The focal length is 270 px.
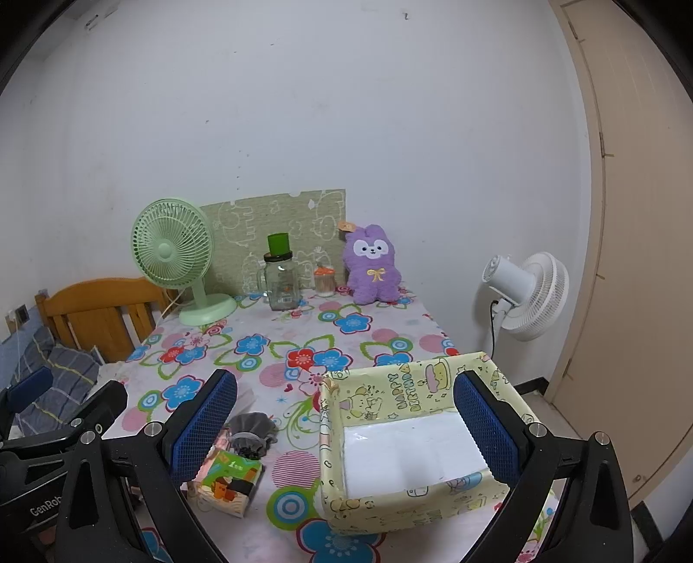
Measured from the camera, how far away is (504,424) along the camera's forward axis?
6.7cm

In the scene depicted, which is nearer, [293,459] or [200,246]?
[293,459]

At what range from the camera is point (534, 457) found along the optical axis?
50 millimetres

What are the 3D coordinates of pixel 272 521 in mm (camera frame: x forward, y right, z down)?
(192, -73, 228)

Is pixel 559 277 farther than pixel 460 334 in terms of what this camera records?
No

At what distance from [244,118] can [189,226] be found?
14.21 inches

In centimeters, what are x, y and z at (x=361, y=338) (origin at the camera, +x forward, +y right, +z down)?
(51.6, 3.2, 8.2)

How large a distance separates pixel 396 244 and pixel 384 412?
565 millimetres

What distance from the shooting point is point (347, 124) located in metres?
0.62

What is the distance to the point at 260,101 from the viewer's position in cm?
56.8

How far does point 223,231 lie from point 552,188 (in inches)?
45.72

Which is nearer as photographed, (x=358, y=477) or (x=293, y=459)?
(x=358, y=477)

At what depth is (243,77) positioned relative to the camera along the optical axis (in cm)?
52.6

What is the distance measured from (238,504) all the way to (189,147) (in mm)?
829

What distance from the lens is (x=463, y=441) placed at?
0.26 meters

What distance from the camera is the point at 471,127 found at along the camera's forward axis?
2.093 ft

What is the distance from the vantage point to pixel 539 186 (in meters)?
0.72

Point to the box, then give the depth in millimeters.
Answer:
(333, 438), 211 millimeters
